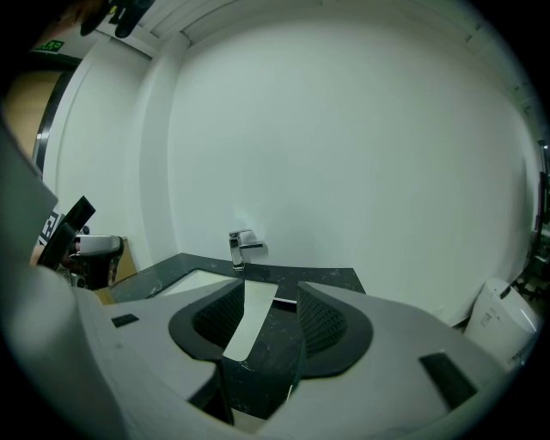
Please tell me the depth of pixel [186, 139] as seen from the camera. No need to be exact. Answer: around 61 cm
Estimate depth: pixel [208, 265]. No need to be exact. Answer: around 60 cm
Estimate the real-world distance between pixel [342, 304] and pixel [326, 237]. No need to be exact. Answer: around 47 cm
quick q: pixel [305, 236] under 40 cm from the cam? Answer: no
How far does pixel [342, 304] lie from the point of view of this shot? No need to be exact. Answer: around 6 cm
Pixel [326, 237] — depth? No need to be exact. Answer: around 50 cm
